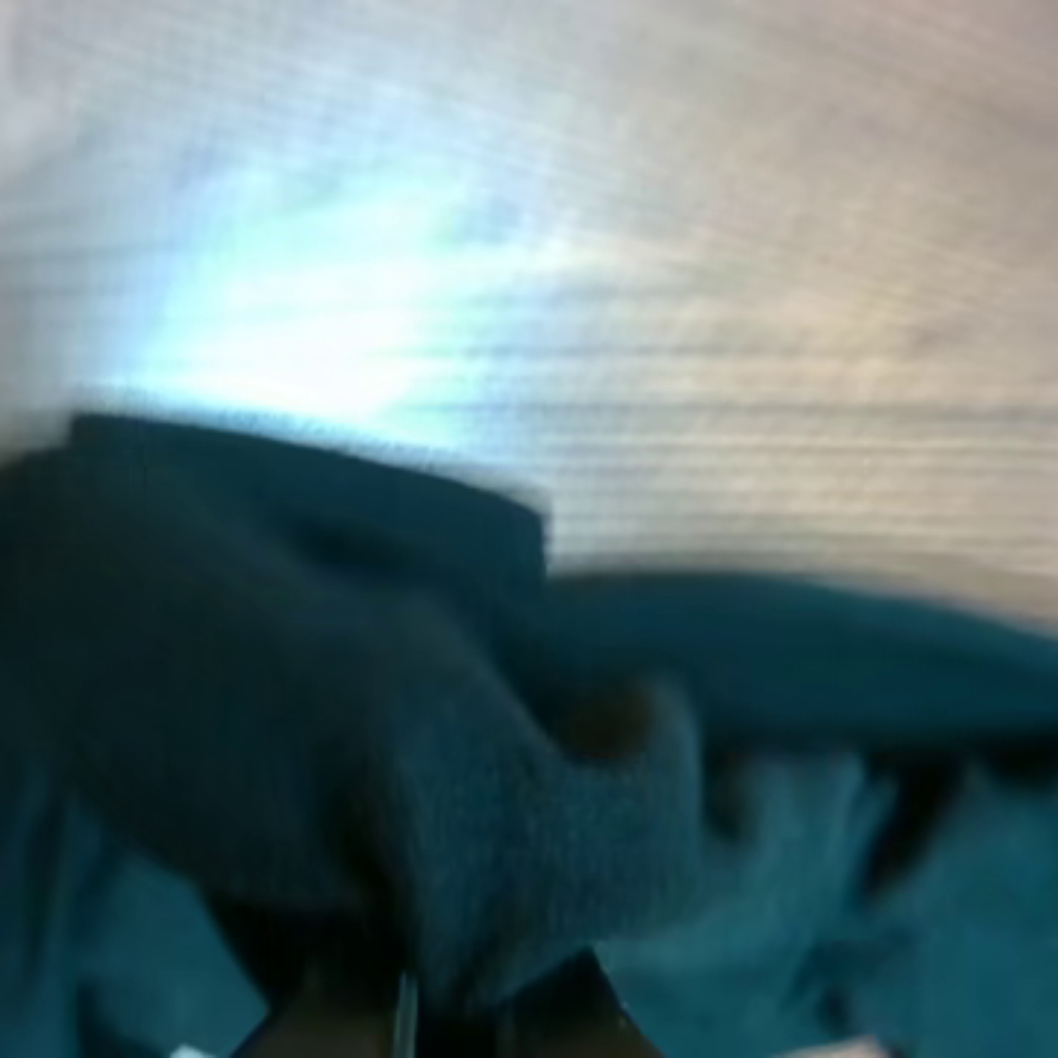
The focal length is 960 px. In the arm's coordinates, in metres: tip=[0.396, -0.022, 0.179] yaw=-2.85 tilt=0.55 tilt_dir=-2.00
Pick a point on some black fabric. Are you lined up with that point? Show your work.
Black fabric: pixel (886, 821)
Going straight down, the gripper lands at: (204, 617)
Gap right in the image ≈ 0.262 m
Gap up in the image ≈ -0.095 m
Image right, in the arm's axes = (cos(yaw), sin(yaw)) = (cos(-2.85), sin(-2.85)) = (-0.958, -0.287)
Image up, in the arm's axes = (-sin(yaw), cos(yaw)) = (0.287, -0.958)
Move = gap right × image right + gap up × image up = 0.262 × (-0.958, -0.287) + (-0.095) × (0.287, -0.958) = (-0.278, 0.016) m
Target = tip + move = (0.396, -0.022) + (-0.278, 0.016) = (0.118, -0.006) m
Distance to move = √((-0.278)² + 0.016²) = 0.278 m
Lined up (within 0.02 m)? 0.278 ≥ 0.02, so no
